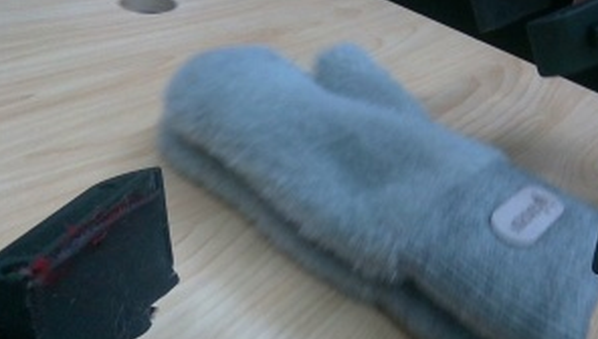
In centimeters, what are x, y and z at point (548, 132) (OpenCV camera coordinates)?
(19.3, -2.9, 32.0)

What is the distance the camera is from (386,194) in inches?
7.22

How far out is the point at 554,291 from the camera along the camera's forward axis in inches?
5.66

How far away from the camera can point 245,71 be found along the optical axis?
224 mm

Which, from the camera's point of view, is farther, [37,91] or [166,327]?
[37,91]

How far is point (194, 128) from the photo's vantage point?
0.22m

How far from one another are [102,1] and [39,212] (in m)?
0.27

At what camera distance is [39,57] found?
1.054 feet

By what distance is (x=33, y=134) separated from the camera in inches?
10.02

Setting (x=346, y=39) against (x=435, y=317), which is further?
(x=346, y=39)

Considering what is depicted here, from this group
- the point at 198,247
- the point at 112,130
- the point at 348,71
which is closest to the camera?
the point at 198,247

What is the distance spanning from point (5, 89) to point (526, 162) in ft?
1.11

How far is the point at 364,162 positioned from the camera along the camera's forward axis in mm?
193

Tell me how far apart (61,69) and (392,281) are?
0.877ft

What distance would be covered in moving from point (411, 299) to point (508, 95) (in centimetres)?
25.5

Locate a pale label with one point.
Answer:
(526, 212)

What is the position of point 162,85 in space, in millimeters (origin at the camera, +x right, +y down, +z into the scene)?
(-93, -58, 310)

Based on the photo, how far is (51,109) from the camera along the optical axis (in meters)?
0.27
